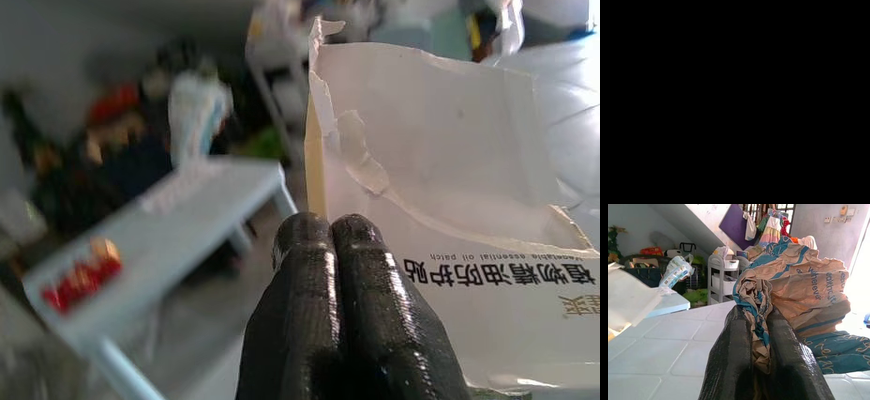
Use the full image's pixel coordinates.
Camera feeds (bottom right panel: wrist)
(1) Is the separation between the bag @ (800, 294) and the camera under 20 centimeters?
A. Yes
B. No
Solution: A
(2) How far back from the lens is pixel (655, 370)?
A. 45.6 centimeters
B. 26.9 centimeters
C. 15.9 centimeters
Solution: B
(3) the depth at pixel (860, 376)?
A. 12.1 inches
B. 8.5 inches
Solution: A
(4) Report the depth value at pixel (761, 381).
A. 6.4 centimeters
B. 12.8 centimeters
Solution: A
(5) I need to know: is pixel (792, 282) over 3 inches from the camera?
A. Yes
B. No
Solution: A
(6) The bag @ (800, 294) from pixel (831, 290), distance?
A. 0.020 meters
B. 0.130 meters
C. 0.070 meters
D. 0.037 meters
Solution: A
